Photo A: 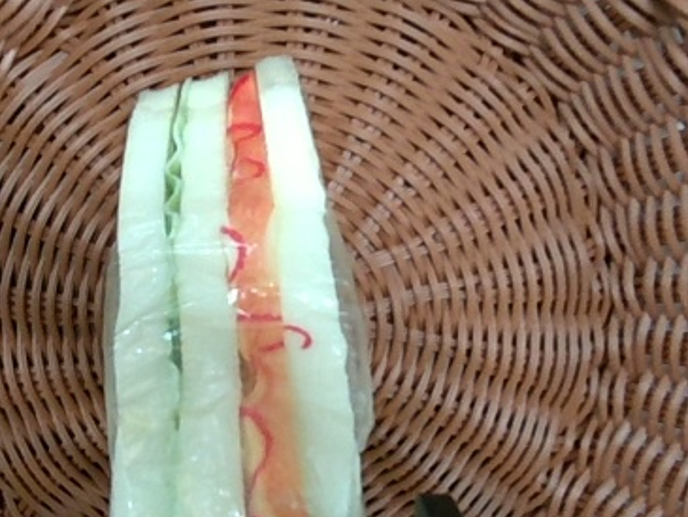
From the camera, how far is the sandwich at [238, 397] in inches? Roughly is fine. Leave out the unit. 6
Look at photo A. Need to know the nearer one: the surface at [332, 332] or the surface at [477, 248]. surface at [332, 332]
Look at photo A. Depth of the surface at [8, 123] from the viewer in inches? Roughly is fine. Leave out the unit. 9
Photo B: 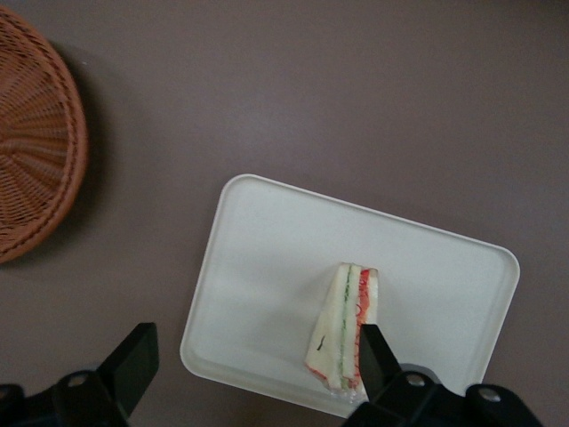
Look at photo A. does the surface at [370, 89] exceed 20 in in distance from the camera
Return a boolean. false
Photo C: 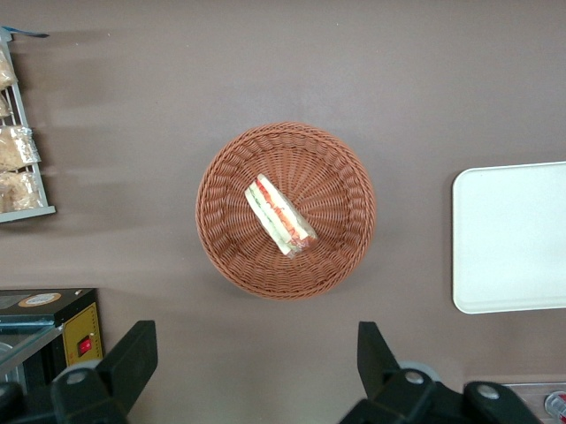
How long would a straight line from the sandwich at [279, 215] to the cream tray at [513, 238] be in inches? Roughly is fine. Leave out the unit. 17
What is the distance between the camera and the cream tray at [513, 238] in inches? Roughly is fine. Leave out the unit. 24
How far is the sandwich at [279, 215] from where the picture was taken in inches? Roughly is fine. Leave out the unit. 21
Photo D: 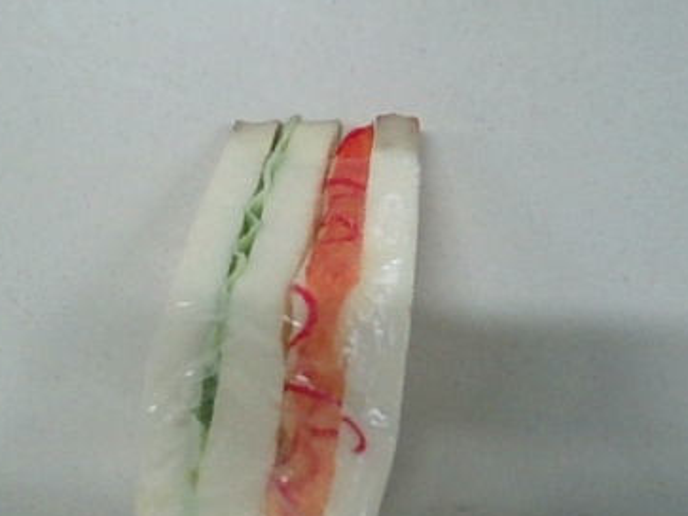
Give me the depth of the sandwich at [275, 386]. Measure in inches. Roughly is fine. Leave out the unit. 5
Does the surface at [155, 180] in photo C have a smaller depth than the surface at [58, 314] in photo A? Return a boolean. false
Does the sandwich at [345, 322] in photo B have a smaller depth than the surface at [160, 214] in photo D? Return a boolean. false
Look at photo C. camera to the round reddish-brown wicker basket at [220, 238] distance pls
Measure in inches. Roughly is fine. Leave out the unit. 23
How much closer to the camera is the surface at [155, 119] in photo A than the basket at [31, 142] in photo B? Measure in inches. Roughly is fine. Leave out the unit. 9
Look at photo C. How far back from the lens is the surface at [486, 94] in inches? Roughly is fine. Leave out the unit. 23
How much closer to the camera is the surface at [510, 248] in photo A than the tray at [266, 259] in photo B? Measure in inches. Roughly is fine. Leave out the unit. 8
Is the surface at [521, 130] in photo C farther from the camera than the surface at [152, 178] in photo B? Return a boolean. true
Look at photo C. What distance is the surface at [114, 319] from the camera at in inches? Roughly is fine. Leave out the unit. 26
